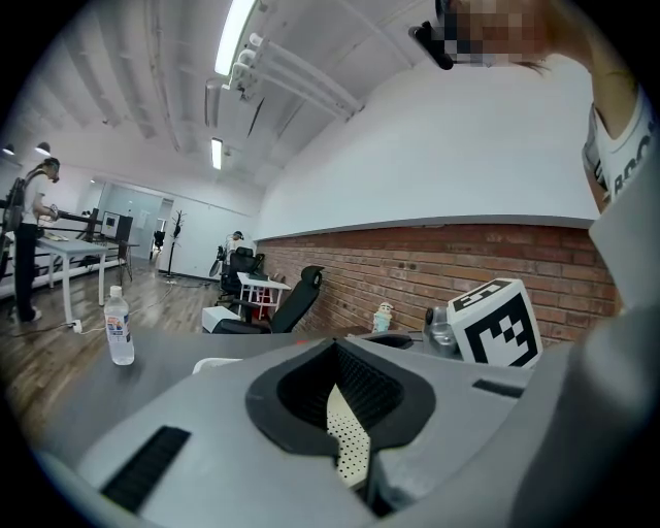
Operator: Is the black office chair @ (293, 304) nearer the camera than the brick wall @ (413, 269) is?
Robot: No
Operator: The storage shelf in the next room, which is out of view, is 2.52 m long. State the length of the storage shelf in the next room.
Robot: The storage shelf in the next room is 2.52 m long.
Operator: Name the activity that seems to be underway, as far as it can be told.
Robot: Operating a hand-held gripper at a table
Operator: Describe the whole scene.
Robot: A wide-angle view from a grey gripper shows a table with a clear plastic bottle, a small figurine and a white cube with a black-and-white marker pattern. Behind it is a room with a wood-look floor, black office chairs, white tables and a wall that is brick below and white above. One person is close to the camera at the upper right, and others are in the background.
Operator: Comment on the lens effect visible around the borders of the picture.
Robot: The image has a wide fisheye look, with curved distortion and dark corners.
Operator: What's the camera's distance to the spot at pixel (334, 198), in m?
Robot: Roughly 1.30 m.
